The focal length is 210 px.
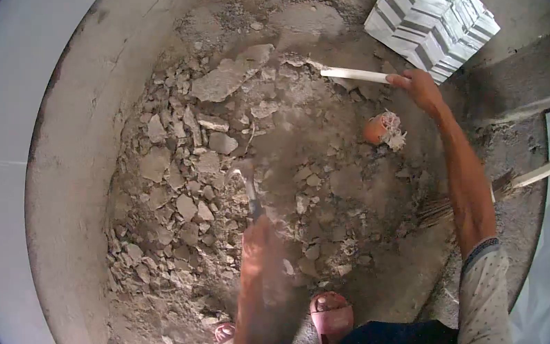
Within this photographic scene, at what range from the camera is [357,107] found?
477mm

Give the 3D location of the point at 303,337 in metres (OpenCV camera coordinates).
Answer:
(0.082, 0.476, 0.472)

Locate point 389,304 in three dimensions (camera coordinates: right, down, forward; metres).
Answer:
(0.339, 0.396, 0.475)

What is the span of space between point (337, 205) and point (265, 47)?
42.0 cm

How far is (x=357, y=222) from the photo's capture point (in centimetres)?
47.1

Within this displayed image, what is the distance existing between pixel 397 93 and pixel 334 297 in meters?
0.554

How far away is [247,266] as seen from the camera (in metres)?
0.361

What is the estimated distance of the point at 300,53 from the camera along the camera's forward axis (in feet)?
1.502

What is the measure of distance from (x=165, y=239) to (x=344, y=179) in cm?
45.6

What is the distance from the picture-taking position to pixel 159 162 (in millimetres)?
461

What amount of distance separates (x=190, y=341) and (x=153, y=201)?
0.462 meters

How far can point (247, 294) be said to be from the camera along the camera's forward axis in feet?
1.145

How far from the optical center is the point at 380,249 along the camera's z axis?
1.554 feet

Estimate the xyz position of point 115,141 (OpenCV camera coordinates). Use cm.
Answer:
(-38.0, -7.0, 39.7)

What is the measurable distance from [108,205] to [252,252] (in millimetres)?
428

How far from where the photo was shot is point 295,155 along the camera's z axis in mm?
469

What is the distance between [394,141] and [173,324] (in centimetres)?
77.9

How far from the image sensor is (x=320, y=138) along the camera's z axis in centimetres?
47.3
